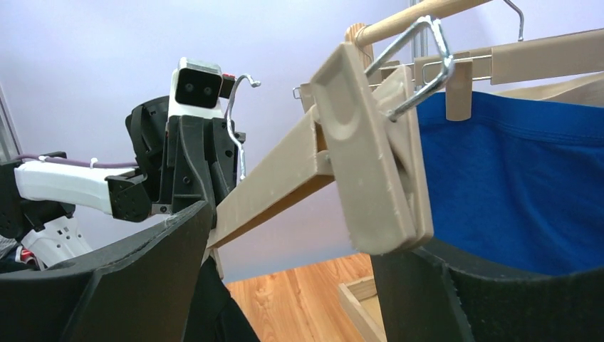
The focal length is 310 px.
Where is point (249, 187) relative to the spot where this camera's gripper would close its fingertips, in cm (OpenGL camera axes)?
(-2.0, 1.0, -1.3)

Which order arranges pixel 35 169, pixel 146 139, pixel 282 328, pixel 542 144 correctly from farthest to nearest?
pixel 282 328, pixel 35 169, pixel 146 139, pixel 542 144

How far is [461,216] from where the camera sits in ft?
0.962

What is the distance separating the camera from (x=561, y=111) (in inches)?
8.66

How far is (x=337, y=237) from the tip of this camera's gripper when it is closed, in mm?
790

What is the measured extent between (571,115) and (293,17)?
67.1 centimetres

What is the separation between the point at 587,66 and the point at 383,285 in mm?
237

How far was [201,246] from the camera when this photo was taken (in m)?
0.135

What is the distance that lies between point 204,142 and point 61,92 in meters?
0.619

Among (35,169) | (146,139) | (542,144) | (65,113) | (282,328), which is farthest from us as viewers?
(65,113)

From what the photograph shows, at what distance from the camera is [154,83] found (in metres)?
0.723

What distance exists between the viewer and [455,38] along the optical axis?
2.745 ft

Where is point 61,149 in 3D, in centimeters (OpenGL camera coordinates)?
(-55.8, 4.5, -71.2)

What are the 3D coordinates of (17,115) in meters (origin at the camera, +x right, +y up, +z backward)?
(-0.631, 0.121, -0.679)

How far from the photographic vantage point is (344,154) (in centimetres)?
8.4

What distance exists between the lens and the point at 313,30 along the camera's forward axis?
77.5 cm

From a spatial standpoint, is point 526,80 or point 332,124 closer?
point 332,124

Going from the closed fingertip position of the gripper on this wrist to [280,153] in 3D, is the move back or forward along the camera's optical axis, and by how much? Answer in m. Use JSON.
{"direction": "back", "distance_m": 0.019}

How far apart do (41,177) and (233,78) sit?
1.106 ft

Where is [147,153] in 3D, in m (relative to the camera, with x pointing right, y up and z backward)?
(-0.177, 0.018, -0.357)

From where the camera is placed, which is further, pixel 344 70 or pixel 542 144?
pixel 542 144

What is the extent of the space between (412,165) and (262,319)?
69.5 cm

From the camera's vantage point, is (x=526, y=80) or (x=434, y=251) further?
(x=526, y=80)

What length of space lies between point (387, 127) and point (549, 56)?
236mm

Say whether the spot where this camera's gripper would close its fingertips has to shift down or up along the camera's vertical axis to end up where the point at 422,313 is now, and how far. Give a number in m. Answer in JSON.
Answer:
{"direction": "down", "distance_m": 0.018}

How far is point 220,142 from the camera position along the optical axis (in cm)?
28.9

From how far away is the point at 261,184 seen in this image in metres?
0.146
